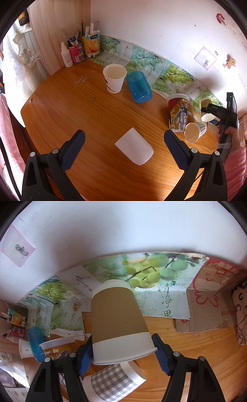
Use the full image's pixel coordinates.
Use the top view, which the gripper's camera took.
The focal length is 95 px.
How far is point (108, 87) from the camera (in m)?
0.314
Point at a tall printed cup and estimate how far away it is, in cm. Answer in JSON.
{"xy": [178, 113], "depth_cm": 25.6}
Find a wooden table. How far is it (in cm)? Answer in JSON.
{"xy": [69, 108], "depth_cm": 28.9}
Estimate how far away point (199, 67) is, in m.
0.254
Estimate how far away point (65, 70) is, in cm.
37.3
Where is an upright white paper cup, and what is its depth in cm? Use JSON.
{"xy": [114, 80], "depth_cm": 26.4}
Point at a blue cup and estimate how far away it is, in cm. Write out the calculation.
Location: (138, 88)
Endpoints: (133, 71), (145, 102)
Apparent span = √((145 - 133)² + (102 - 71)²) = 33 px
True span ≈ 11.3 cm
Depth = focal length × true span / apparent span = 95 × 11.3 / 33 = 32.5 cm
